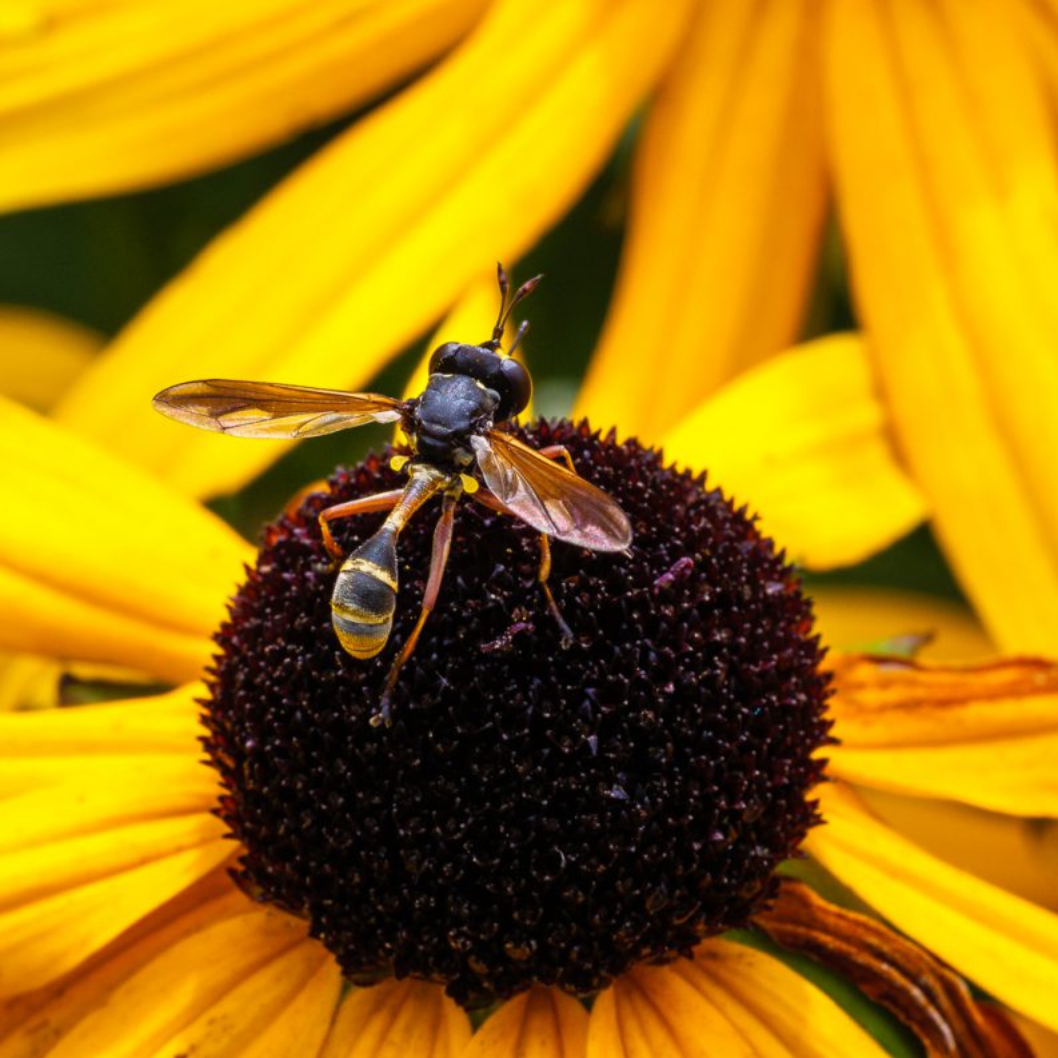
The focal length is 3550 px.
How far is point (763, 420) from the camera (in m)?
0.122
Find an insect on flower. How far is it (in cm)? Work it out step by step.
Pixel: (431, 470)
Opposite edges: (152, 400), (623, 515)
Apparent size = √((623 − 152)² + (515 − 400)²) = 485 px
Real size ≈ 1.5 cm
Depth = focal length × real size ÷ apparent size = 3550 × 1.5 ÷ 485 = 11.0 cm
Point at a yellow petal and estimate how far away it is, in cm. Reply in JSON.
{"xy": [1031, 391], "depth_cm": 12.7}
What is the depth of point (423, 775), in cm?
10.4
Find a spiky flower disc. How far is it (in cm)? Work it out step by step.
Pixel: (522, 741)
Opposite edges: (222, 806), (822, 679)
Apparent size = √((822 − 222)² + (806 − 679)²) = 613 px
Real size ≈ 1.8 cm
Depth = focal length × real size ÷ apparent size = 3550 × 1.8 ÷ 613 = 10.4 cm
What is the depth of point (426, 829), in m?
0.104
